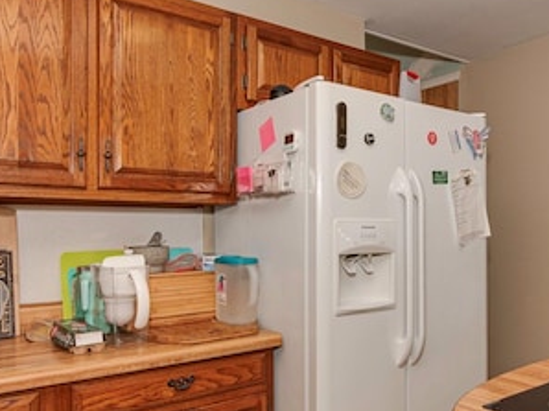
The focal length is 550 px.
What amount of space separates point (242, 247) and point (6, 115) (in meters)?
0.97

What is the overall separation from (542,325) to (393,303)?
1.53 meters

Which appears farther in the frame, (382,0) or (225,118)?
(382,0)

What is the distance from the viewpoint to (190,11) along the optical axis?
2.18 meters

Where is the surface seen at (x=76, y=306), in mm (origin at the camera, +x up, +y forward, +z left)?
(-390, 2110, 743)

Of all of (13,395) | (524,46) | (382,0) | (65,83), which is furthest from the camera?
(524,46)

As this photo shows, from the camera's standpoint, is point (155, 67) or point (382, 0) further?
point (382, 0)

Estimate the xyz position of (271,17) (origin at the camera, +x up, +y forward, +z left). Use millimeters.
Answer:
(863, 2595, 3)

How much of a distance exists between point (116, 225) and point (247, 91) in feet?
2.57

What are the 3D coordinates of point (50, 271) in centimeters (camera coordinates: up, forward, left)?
(-26, 218, 86)

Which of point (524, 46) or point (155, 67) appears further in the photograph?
point (524, 46)

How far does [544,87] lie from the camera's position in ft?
10.3

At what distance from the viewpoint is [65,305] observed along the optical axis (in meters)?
2.16

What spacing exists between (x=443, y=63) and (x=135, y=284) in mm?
2755

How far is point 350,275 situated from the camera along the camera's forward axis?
2019 millimetres

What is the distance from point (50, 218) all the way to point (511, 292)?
259 centimetres

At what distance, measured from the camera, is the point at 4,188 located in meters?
1.80

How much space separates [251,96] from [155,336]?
3.41ft

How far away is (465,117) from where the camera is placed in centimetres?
235

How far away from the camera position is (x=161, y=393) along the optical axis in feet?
5.81

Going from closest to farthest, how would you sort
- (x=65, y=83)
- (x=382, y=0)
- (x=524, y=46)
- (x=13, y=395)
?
(x=13, y=395) → (x=65, y=83) → (x=382, y=0) → (x=524, y=46)

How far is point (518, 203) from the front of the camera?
10.6 feet

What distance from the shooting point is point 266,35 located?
2.38 metres
